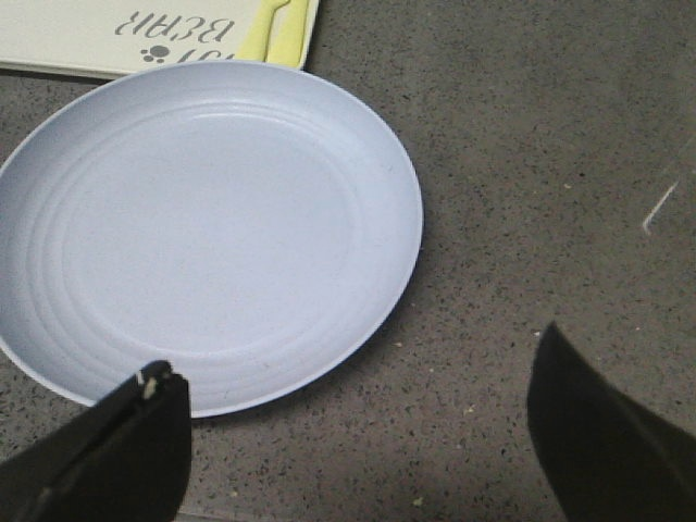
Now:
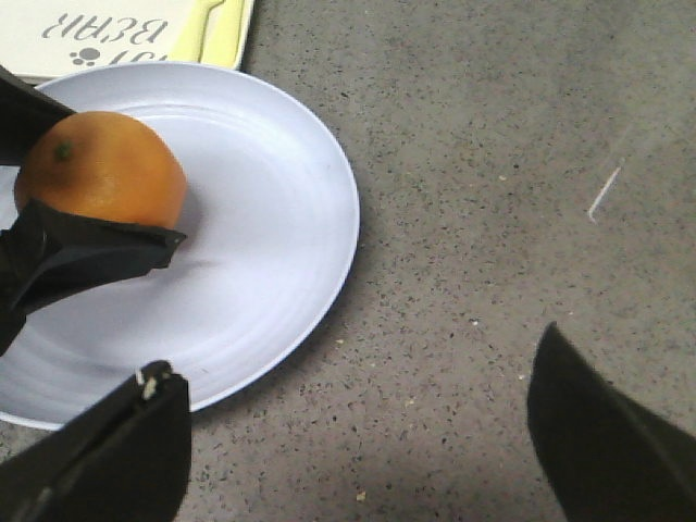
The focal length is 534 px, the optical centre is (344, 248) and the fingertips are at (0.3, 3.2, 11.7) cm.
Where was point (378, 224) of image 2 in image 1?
[439, 228]
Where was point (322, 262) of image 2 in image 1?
[383, 264]
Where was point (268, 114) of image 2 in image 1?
[330, 115]
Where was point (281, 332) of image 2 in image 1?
[341, 332]
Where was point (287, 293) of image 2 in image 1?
[347, 293]
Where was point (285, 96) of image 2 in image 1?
[348, 96]
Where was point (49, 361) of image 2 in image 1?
[118, 349]
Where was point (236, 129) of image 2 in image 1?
[299, 129]
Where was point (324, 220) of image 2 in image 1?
[386, 221]
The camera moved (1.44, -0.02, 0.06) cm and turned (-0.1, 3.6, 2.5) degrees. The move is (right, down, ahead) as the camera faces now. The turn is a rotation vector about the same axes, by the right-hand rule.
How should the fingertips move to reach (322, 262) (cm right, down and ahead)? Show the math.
Same point in image 1: (383, 264)
Lens distortion: small
With the camera's turn undone = (383, 264) rotated by (0.1, -3.6, -2.5) degrees = (350, 262)
Shift in x = 350 - 322 = 28 px
Pixels from centre = 350 - 344 = 6 px
Depth = (focal length * move right - pixels from centre * move ahead) / shift = (534 * 1.44 - 6 * 0.06) / 28 = (768.96 - 0.36) / 28 = 768.6 / 28 = 27.4 cm
Right of the camera = (x - centre x) * depth / focal length = (322 - 344) * 27.4 / 534 = -1.1 cm
Down from the camera = (y - centre y) * depth / focal length = (262 - 248) * 27.4 / 534 = 0.7 cm
From the fingertips = (right, down, depth) - fingertips = (-1.1, 0.7, 27.4) - (0.3, 3.2, 11.7) = (-1.4, -2.5, 15.7) cm
If I closed now, would that point be between the fingertips? no
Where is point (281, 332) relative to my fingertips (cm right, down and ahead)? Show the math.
Same point in image 1: (341, 332)
Lens distortion: small
With the camera's turn undone = (341, 332) rotated by (0.1, -3.6, -2.5) degrees = (311, 332)
Shift in x = 311 - 281 = 30 px
Pixels from centre = 311 - 344 = -33 px
Depth = (focal length * move right - pixels from centre * move ahead) / shift = (534 * 1.44 - (-33) * 0.06) / 30 = (768.96 - (-1.98)) / 30 = 770.94 / 30 = 25.7 cm
Right of the camera = (x - centre x) * depth / focal length = (281 - 344) * 25.7 / 534 = -3.0 cm
Down from the camera = (y - centre y) * depth / focal length = (332 - 248) * 25.7 / 534 = 4.0 cm
From the fingertips = (right, down, depth) - fingertips = (-3.0, 4.0, 25.7) - (0.3, 3.2, 11.7) = (-3.3, 0.8, 14.0) cm
If I closed now, would that point be between the fingertips? no
